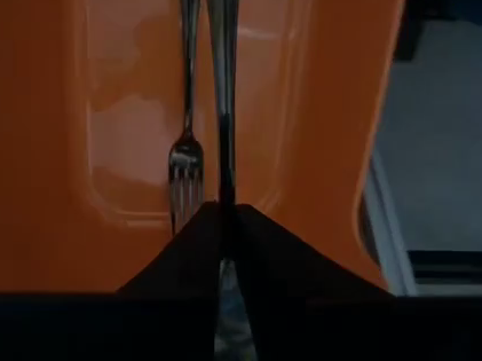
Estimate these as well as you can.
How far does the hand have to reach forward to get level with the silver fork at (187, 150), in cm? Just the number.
14.8

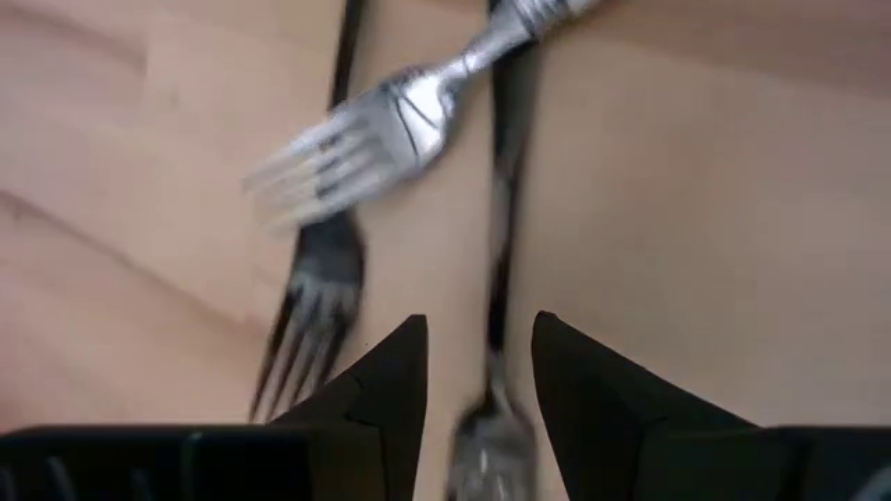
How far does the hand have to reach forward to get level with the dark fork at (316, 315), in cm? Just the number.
3.1

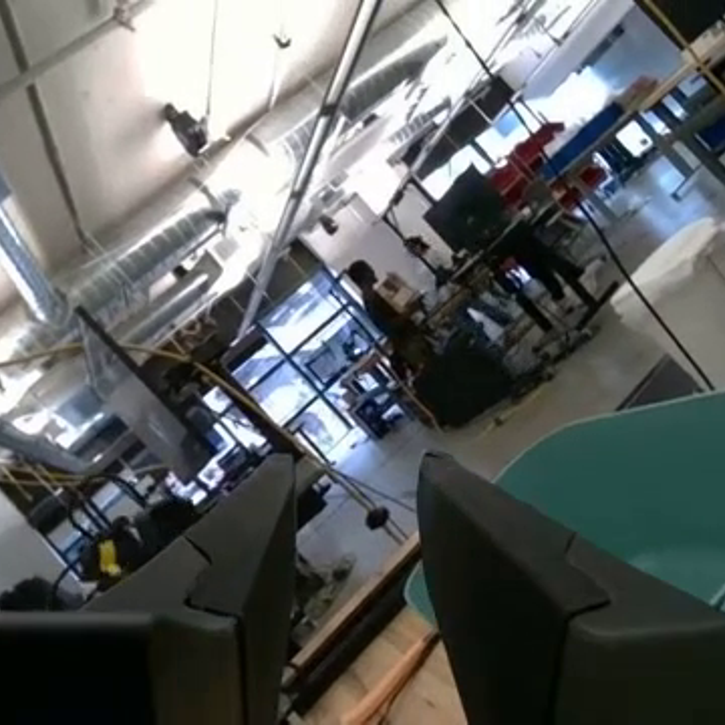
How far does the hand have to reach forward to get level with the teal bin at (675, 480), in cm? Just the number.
27.9

